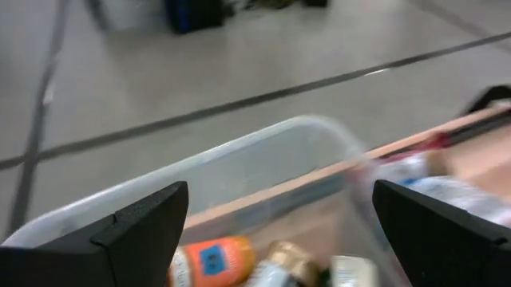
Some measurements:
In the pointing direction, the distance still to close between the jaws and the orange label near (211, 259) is 8.9 centimeters.
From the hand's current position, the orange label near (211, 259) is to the left.
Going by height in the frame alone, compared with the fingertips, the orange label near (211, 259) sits lower.
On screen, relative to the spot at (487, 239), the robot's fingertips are higher.
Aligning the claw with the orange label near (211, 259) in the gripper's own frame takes 5.2 centimeters to the left and 12.3 centimeters down.
